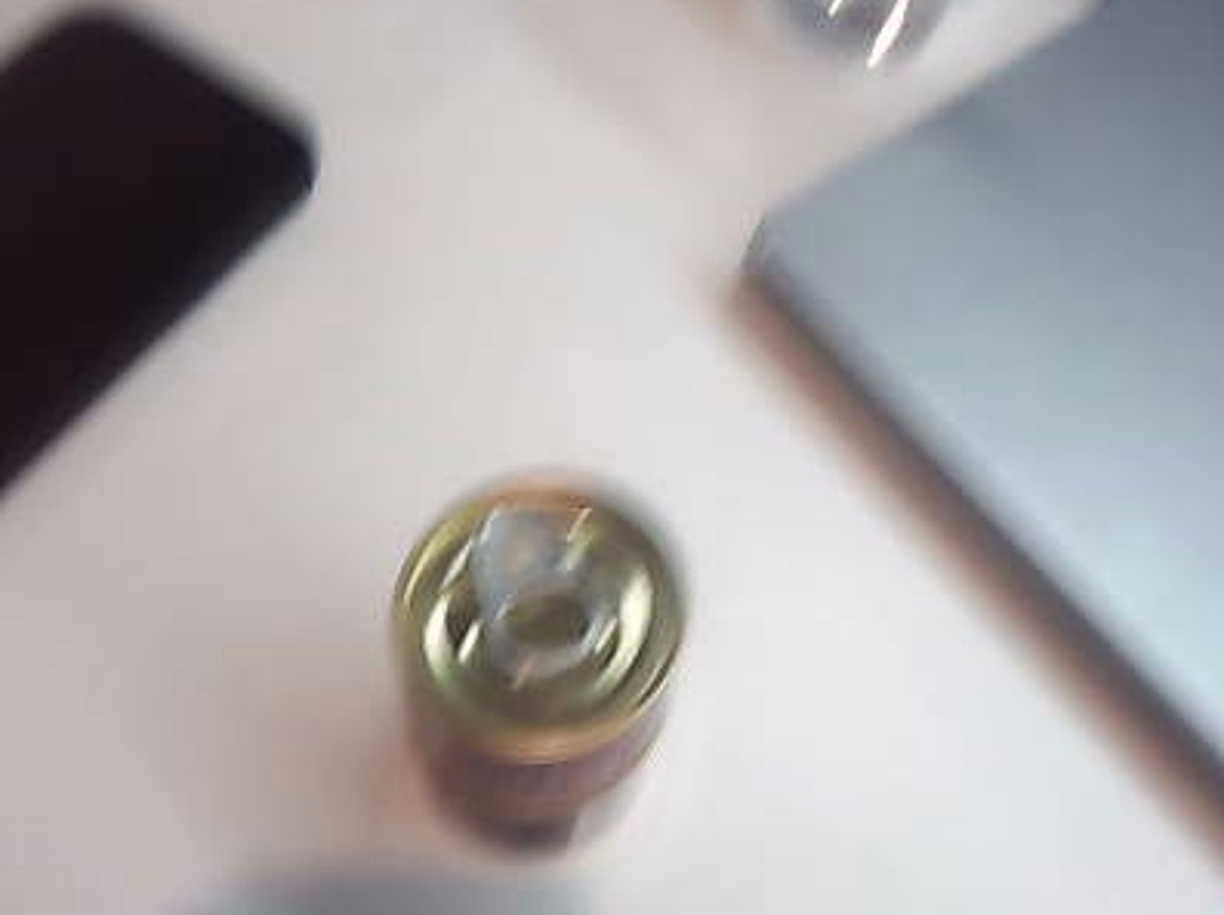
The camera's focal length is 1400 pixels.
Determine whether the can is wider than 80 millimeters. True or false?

False

